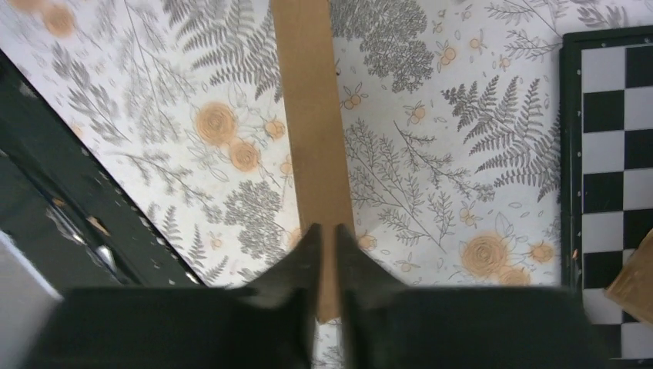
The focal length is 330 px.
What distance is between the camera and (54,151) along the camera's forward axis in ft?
1.057

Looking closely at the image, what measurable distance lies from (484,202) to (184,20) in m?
0.331

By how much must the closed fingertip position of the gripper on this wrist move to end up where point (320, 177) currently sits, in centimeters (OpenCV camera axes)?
(-0.4, -2.4, 2.7)

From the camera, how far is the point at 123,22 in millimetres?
308

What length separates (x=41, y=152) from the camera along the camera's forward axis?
1.058 ft

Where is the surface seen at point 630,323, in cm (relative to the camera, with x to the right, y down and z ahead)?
(27.9, 12.6, 30.6)

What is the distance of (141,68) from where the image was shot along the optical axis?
31.2 centimetres

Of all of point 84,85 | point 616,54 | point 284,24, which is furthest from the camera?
point 84,85

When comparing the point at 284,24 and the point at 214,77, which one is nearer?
the point at 284,24

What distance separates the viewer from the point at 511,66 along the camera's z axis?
0.304 m

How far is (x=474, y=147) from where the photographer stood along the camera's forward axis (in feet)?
1.026

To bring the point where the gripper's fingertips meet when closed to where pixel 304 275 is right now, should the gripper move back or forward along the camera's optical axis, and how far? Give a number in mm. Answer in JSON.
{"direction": "back", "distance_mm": 63}

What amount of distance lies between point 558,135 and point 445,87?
11.6 centimetres

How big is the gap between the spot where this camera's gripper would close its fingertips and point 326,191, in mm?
32

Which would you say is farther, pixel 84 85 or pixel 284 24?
pixel 84 85

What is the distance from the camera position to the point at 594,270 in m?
0.302

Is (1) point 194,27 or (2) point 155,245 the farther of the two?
(2) point 155,245

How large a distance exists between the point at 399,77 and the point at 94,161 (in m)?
0.305

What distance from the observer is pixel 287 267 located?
3.59 inches

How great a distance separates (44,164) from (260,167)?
0.215m

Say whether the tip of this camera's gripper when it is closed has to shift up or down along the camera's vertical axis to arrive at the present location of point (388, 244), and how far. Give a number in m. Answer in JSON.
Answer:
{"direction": "down", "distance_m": 0.036}

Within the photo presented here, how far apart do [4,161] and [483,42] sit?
18.49 inches

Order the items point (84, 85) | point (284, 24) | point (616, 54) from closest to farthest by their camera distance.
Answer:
point (284, 24) < point (616, 54) < point (84, 85)

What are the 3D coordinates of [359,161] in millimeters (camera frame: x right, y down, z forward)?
(29, -25, 317)

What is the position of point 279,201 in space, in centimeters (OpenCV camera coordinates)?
(-4.9, 1.3, 32.3)

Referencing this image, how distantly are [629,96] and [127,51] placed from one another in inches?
17.84

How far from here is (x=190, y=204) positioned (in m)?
0.326
